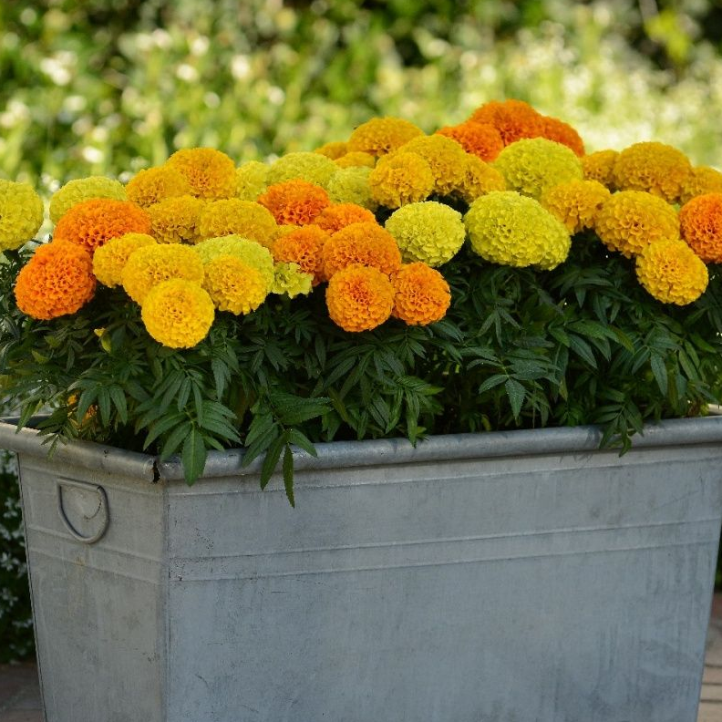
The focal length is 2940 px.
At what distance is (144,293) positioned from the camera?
14.6 feet

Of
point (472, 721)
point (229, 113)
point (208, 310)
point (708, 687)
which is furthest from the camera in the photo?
point (229, 113)

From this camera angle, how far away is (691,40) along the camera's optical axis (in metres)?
15.5

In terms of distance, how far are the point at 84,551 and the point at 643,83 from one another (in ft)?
30.8

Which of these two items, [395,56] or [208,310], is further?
[395,56]

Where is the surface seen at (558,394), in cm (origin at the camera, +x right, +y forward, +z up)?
(35, 517, -6)

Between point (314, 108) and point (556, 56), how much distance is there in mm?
2358

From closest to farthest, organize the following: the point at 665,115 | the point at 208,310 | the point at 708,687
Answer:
1. the point at 208,310
2. the point at 708,687
3. the point at 665,115

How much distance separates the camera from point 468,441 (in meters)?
4.94

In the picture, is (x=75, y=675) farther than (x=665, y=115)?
No

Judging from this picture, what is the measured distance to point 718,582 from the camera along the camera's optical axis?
7570 millimetres

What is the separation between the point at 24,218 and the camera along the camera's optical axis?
16.0 ft

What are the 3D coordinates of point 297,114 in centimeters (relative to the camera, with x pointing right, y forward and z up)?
(-24, 1116, 94)

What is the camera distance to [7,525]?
637 centimetres

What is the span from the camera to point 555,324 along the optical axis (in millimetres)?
5053

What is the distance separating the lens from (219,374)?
4.51m

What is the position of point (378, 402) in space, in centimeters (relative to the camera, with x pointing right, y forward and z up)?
(3, 478, -7)

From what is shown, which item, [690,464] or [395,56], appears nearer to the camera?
[690,464]

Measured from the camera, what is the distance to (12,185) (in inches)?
195

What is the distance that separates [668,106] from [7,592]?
7.49 metres

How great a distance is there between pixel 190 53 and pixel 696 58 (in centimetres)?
510

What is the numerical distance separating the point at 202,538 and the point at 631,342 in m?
0.85

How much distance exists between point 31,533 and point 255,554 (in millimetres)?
544
